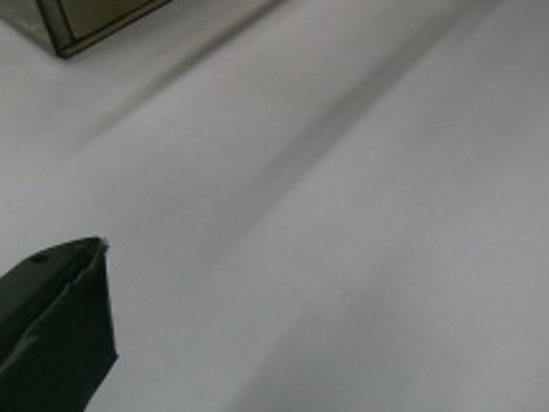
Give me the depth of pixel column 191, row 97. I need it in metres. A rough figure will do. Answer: 0.21 metres
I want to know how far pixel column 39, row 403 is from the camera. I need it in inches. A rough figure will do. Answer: 3 inches
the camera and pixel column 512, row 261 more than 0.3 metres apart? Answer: no
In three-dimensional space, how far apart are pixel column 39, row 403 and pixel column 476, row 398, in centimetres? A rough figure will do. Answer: 12 centimetres
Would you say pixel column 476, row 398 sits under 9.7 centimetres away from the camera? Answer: no
